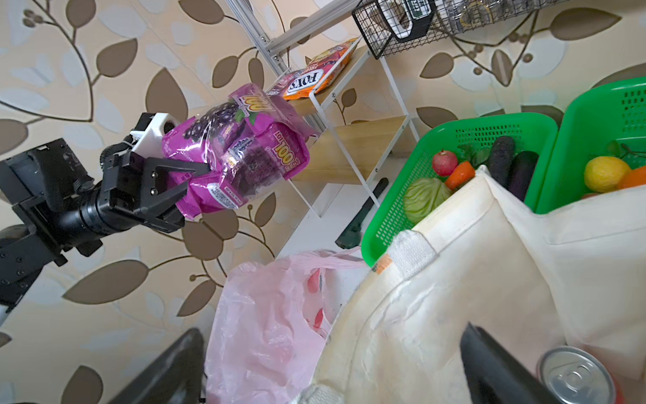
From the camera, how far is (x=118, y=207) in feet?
1.063

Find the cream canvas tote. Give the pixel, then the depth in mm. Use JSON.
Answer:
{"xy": [579, 263], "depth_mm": 214}

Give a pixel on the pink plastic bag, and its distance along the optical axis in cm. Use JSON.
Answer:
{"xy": [269, 339], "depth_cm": 58.3}

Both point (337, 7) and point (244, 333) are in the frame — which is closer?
point (244, 333)

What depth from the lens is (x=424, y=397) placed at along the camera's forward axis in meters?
0.311

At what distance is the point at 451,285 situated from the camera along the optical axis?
0.296 metres

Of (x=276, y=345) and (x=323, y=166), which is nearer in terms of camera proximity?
(x=276, y=345)

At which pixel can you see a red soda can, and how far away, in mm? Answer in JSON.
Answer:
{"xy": [579, 384], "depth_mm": 261}

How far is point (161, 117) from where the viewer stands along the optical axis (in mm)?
382

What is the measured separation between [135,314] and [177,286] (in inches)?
3.92

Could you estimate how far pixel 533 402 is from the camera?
0.065 m

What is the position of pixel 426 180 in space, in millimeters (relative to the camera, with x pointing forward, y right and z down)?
(565, 208, -42)

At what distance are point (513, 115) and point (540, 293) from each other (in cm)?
35.5

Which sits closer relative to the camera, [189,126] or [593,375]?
[593,375]

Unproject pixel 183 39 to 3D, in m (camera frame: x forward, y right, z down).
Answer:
(0.739, -0.363, -0.401)

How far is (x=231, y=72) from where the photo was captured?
2.705 ft

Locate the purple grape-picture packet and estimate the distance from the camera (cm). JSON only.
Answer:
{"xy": [236, 153], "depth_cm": 30.6}

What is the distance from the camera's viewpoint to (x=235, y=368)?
55.5 cm

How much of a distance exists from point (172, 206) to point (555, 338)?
0.499m

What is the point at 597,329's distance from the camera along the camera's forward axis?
0.874 feet

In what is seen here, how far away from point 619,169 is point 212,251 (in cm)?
88.0
